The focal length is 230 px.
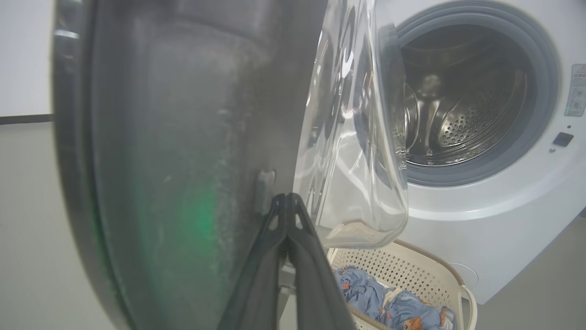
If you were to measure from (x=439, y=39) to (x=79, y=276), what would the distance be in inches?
34.98

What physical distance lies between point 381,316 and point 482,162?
0.373 m

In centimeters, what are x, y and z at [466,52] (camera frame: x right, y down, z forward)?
(28.8, -18.1, 36.6)

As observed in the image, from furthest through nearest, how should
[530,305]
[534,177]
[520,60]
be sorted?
[530,305] → [534,177] → [520,60]

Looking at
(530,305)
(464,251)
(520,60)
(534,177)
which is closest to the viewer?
(520,60)

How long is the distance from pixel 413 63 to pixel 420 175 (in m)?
0.228

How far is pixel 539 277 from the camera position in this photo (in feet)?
2.119

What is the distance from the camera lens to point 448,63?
392 millimetres

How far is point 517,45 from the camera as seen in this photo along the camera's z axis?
1.067ft

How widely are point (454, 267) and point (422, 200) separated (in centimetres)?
18.4

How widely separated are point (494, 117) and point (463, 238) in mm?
261

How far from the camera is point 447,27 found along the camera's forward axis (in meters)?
0.353

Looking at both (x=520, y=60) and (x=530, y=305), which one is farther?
(x=530, y=305)

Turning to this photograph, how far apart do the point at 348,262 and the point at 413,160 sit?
30.9cm

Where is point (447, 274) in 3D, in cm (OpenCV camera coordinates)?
(34.4, 25.2, 49.7)

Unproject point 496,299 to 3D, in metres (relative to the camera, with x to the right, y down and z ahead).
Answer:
(0.540, 0.365, 0.575)

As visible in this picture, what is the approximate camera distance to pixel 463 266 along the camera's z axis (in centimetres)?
51.1

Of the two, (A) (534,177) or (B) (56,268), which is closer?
(A) (534,177)

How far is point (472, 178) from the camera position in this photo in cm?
44.2

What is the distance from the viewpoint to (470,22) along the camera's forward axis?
33.7 centimetres

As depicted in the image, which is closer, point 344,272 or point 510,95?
point 510,95

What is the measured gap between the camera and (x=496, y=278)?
0.489 m

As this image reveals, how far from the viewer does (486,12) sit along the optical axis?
1.058 ft
